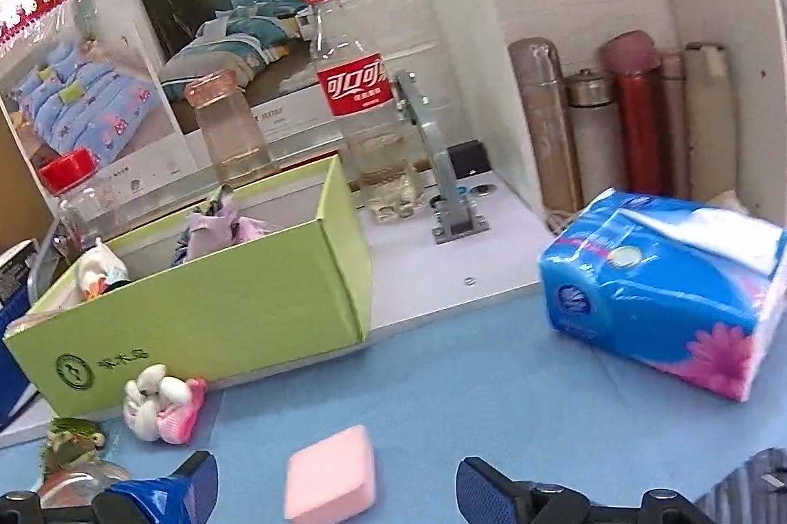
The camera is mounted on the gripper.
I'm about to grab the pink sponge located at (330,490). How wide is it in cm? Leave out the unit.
5.0
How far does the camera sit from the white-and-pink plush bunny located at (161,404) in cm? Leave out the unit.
34.3
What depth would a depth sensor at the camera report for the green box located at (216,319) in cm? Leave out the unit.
33.3
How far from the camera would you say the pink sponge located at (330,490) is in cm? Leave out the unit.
24.3
